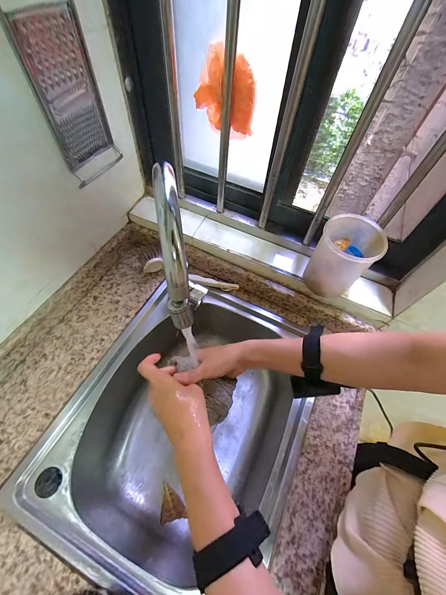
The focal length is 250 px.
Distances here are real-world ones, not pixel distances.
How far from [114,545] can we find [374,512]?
0.35 m

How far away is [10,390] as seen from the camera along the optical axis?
436 mm

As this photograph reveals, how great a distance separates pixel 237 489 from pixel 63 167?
67.8cm

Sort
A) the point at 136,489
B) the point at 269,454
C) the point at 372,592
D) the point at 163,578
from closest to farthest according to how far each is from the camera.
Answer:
the point at 372,592, the point at 163,578, the point at 136,489, the point at 269,454

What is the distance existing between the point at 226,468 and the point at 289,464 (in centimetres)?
19.9

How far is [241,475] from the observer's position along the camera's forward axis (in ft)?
1.76

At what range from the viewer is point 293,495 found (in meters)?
0.38

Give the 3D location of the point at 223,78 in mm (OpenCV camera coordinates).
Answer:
(1, -323, 369)

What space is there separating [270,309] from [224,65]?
0.42 metres

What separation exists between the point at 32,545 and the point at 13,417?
181mm

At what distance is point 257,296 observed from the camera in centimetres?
56.9

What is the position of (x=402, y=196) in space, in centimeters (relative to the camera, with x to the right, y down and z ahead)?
(28.5, -16.0, 39.7)

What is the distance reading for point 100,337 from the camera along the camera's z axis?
0.50 m

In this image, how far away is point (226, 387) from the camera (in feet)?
1.28

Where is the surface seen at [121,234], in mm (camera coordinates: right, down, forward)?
(-234, -145, 579)

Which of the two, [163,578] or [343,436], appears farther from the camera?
[343,436]

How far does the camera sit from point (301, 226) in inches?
21.15

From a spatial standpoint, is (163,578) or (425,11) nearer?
(425,11)

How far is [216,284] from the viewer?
56.2cm

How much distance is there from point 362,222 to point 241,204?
0.831 feet

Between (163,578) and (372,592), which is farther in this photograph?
(163,578)

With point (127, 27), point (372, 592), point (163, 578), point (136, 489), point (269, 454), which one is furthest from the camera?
point (269, 454)

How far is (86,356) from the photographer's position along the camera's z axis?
47.5 centimetres
